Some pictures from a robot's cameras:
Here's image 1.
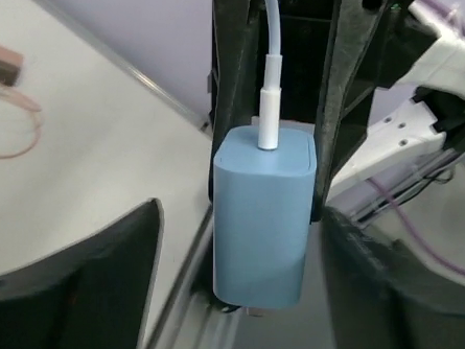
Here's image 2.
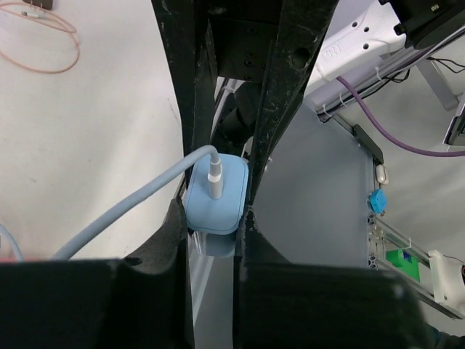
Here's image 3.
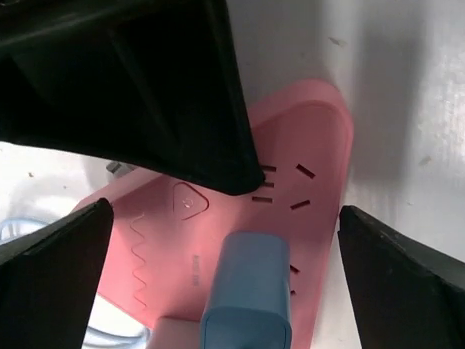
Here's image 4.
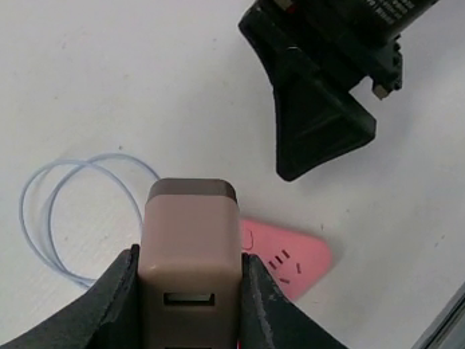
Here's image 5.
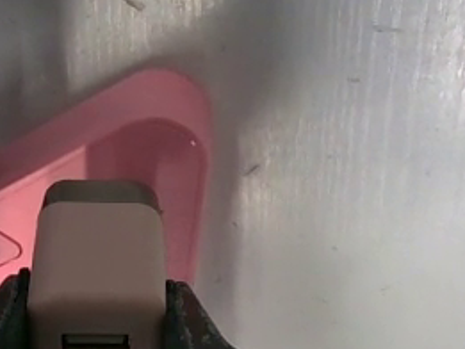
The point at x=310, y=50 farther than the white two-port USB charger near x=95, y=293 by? 2.4 inches
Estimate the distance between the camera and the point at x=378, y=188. 8.1 inches
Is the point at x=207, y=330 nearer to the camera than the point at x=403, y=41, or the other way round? the point at x=207, y=330
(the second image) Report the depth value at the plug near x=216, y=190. 5.0 inches
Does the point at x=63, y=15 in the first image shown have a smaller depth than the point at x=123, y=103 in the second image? no
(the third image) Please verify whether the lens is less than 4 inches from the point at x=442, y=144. no
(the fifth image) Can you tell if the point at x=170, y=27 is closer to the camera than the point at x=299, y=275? yes
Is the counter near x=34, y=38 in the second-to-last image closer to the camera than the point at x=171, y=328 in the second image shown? no
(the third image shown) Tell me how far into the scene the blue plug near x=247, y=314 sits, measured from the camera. 4.6 inches
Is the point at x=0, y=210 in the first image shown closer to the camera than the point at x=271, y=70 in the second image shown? no
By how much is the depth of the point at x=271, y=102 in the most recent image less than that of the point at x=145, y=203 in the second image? 9.6 inches
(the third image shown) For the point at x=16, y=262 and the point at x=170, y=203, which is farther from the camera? the point at x=170, y=203
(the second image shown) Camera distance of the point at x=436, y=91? 26.5 inches
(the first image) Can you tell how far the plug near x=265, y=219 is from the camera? 4.2 inches
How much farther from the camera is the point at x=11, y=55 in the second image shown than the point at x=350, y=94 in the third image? 9.9 inches
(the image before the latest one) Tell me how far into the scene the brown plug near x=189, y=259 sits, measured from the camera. 5.0 inches
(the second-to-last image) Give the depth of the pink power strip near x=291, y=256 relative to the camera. 15.1 inches
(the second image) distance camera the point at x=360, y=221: 29.6 inches
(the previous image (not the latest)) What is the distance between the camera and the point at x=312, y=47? 11.7 inches
